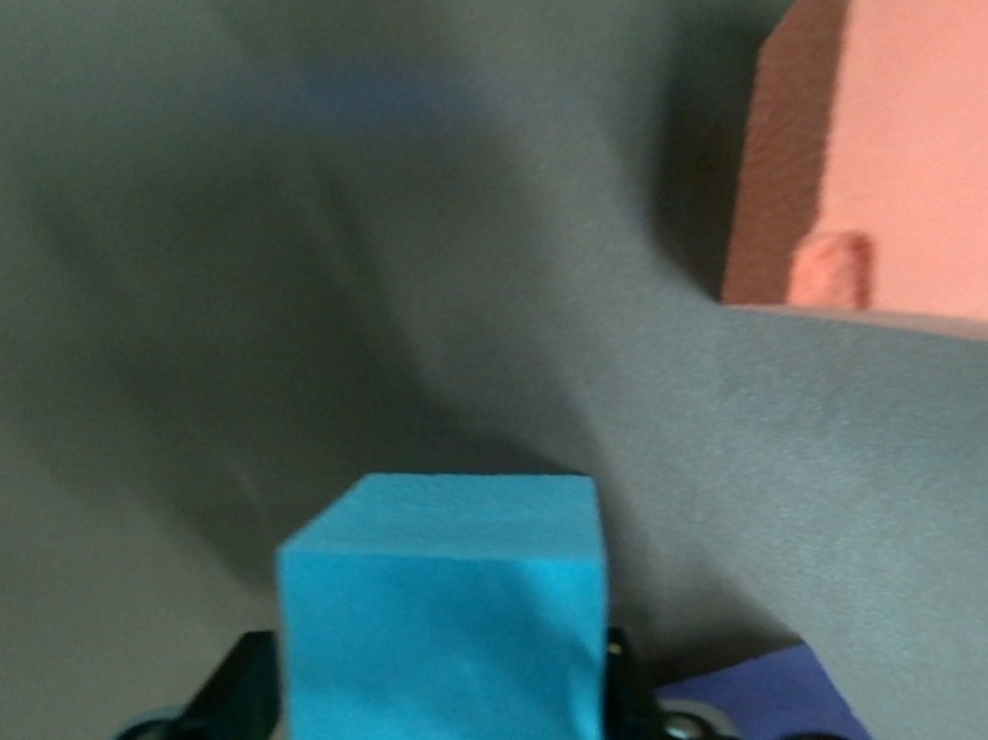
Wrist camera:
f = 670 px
What two moves in the plane normal to the approach direction would put the TCP in line with the light blue block at (441, 611) in cm?
Answer:
right 0.4 cm; up 3.1 cm
The orange block at (906, 147): left or right of the hand?
Answer:
right
quick one: wrist camera frame, up or down for the fingers to point at the orange block at (906, 147)
Answer:
up
